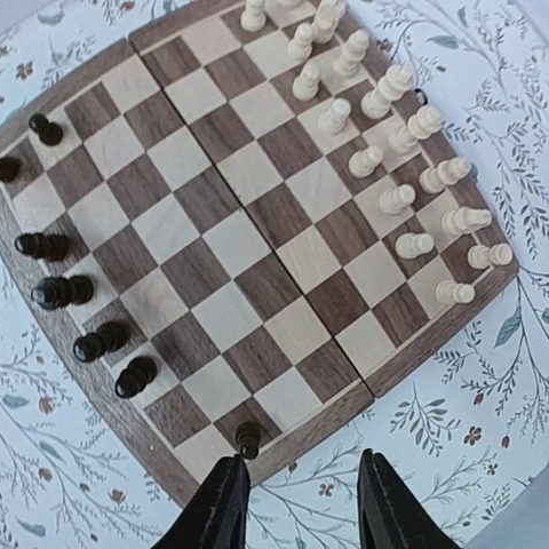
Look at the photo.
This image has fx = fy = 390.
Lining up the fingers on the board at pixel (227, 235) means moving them 4.0 cm left and 1.3 cm up.
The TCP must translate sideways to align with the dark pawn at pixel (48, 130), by 14.5 cm left.
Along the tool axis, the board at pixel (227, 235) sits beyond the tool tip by 14.4 cm.
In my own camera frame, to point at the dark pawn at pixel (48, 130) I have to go up.
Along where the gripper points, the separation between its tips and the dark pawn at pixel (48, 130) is 14.3 cm.
